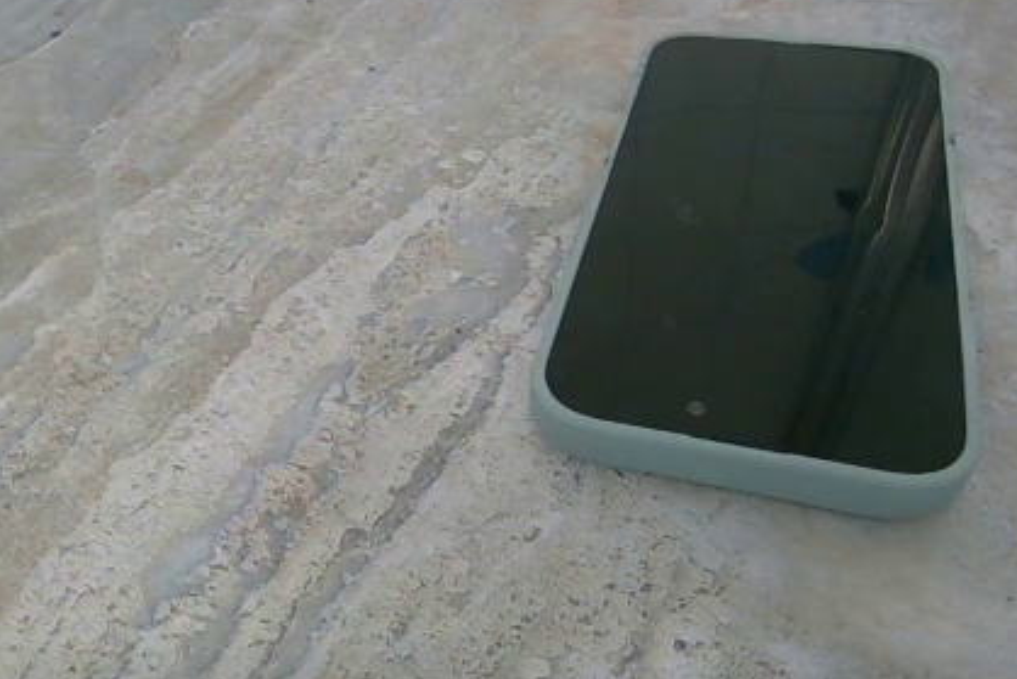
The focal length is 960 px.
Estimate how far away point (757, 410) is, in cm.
16.1
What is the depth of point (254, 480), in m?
0.177
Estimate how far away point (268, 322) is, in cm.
20.7
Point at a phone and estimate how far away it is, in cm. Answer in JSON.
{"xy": [760, 327], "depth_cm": 17.5}
